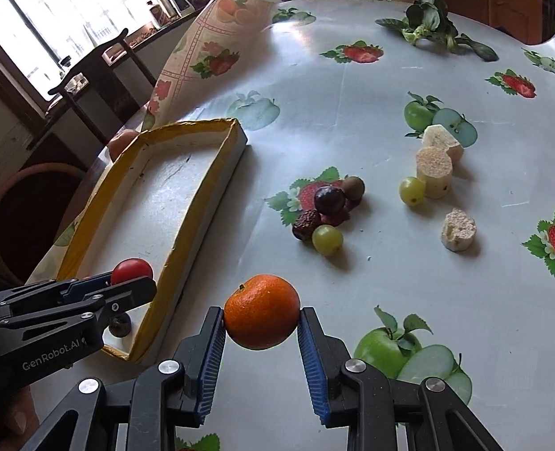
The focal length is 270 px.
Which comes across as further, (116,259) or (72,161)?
(72,161)

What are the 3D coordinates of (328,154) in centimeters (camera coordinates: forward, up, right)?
(28.9, 7.8, 5.6)

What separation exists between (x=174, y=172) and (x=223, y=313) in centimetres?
29.4

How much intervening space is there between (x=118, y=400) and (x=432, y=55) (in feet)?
1.63

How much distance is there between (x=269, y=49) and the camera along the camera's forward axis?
0.41 m

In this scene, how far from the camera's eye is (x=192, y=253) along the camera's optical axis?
0.824ft

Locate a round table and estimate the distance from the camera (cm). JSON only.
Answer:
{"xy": [407, 294], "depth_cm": 18.3}

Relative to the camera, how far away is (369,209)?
0.24 m

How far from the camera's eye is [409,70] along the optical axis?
0.31m

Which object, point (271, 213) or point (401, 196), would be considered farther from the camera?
point (271, 213)

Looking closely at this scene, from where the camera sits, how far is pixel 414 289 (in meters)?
0.18

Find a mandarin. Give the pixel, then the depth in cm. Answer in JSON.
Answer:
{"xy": [261, 310], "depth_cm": 10.7}

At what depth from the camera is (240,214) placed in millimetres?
280

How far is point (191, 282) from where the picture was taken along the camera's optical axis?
250mm

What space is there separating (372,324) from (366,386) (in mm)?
122

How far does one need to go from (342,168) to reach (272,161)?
8.3 centimetres

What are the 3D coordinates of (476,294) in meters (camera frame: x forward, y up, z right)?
(0.161, -0.048, 0.151)

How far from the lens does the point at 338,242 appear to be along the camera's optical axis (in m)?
0.21

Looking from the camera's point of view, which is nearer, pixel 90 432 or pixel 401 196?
pixel 90 432
